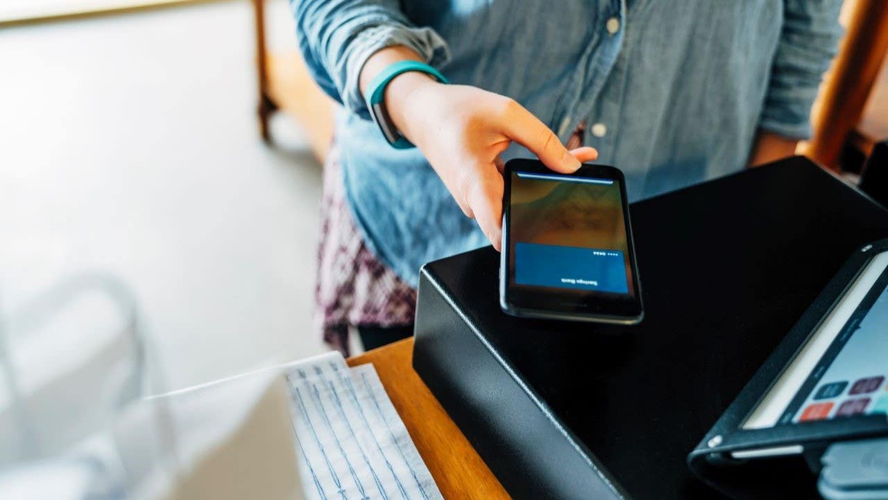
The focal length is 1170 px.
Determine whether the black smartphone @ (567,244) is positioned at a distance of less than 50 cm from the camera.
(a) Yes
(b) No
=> (b) No
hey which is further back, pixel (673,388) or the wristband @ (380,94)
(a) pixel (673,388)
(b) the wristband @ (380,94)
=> (b) the wristband @ (380,94)
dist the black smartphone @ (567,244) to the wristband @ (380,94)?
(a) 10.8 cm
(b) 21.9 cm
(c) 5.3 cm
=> (b) 21.9 cm
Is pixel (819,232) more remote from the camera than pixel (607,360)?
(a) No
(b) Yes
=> (b) Yes
